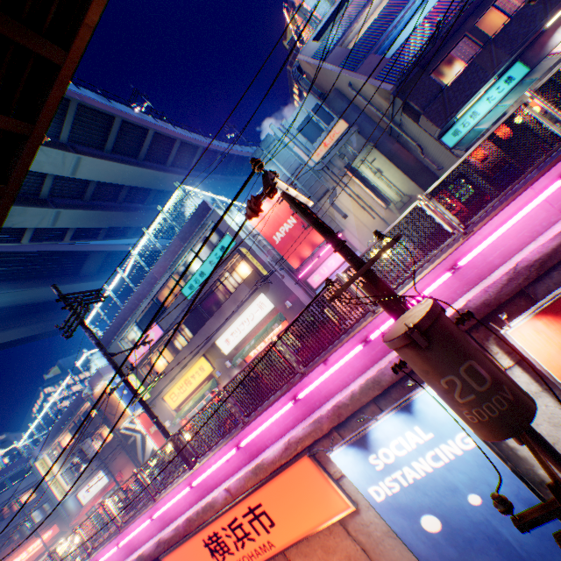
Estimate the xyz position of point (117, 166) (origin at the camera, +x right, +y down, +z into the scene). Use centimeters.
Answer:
(-1450, -1007, 2488)

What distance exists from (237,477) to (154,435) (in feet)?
83.2

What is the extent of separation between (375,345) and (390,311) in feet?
7.43

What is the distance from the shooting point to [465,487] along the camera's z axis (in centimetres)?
520

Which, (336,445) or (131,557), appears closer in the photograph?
(336,445)

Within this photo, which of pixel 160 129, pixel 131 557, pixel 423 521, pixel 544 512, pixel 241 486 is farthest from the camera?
pixel 160 129

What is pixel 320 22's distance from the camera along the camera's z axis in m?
20.6

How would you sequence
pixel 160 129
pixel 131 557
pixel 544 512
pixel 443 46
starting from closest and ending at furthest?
pixel 544 512, pixel 131 557, pixel 443 46, pixel 160 129

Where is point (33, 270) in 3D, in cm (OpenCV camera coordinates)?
(-2697, -110, 3066)

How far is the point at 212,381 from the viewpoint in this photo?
67.5 ft

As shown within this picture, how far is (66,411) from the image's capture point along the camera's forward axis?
3122cm

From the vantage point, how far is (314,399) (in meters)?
7.06

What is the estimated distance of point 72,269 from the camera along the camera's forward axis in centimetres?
3456

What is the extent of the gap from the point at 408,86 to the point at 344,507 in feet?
57.0

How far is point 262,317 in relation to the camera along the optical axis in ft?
62.7

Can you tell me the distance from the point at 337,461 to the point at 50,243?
1311 inches

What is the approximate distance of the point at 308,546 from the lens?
7207 mm

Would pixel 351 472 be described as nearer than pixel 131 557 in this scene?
Yes

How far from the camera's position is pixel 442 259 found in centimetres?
582

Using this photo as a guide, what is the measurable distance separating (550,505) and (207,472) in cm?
811

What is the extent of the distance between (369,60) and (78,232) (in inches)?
1210

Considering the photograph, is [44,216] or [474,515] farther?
[44,216]

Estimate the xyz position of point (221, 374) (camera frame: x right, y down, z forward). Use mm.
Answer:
(-4351, 6929, 20625)
